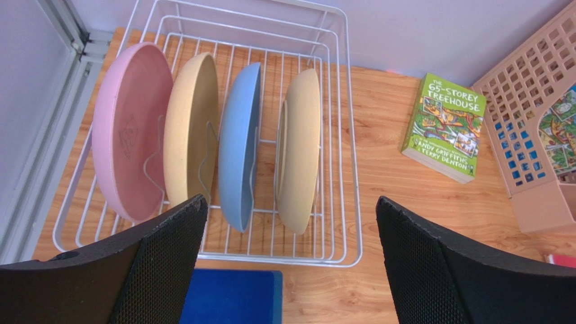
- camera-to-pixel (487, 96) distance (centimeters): 59.2
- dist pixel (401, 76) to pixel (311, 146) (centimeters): 43.0
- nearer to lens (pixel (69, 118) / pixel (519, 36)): pixel (69, 118)
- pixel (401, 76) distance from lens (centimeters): 60.6
